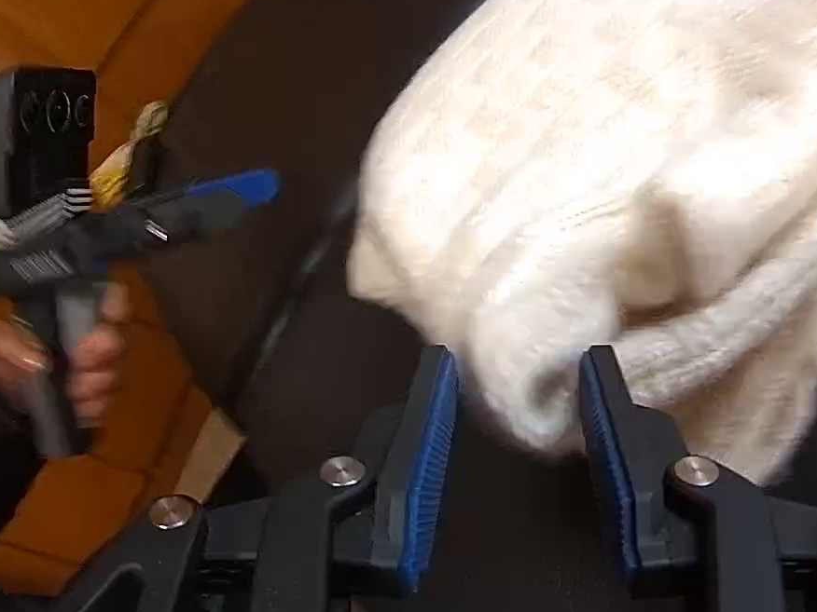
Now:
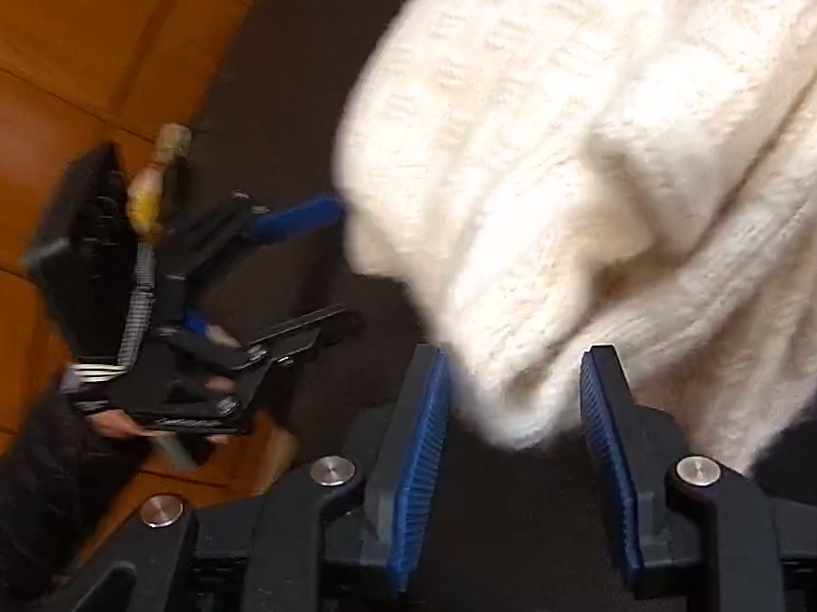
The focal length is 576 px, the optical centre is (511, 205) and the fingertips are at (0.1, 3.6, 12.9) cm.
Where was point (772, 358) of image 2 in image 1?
[756, 424]
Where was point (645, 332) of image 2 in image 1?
[666, 354]
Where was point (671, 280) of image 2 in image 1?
[697, 314]
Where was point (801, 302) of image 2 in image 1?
[788, 379]
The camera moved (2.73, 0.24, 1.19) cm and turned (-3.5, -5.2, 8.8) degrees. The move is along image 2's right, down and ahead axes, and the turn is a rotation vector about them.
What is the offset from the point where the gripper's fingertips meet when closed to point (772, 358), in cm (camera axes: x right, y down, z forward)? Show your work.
In image 1: (756, 424)
Lens distortion: too large to triangulate
Depth by eye ~ 16.0 cm
Right of the camera ~ 8.1 cm
Down from the camera ~ 4.7 cm
From the fingertips = (right, down, depth) - fingertips = (8.1, 4.7, 16.0) - (0.1, 3.6, 12.9) = (8.0, 1.1, 3.1) cm
Between the fingers? no
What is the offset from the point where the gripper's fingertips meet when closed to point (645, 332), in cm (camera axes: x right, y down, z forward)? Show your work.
In image 1: (666, 354)
Lens distortion: small
Corrected for the turn = (666, 354) rotated by (3.5, 5.2, -8.8) degrees = (740, 291)
Shift in x = 740 - 645 = 95 px
Pixels from centre = 740 - 511 = 229 px
Depth = (focal length * move right - pixels from centre * move ahead) / shift = (576 * 2.73 - 229 * 1.19) / 95 = (1572.48 - 272.51) / 95 = 1299.97 / 95 = 13.7 cm
Right of the camera = (x - centre x) * depth / focal length = (645 - 511) * 13.7 / 576 = 3.2 cm
Down from the camera = (y - centre y) * depth / focal length = (332 - 205) * 13.7 / 576 = 3.0 cm
From the fingertips = (right, down, depth) - fingertips = (3.2, 3.0, 13.7) - (0.1, 3.6, 12.9) = (3.1, -0.6, 0.8) cm
Between the fingers? maybe
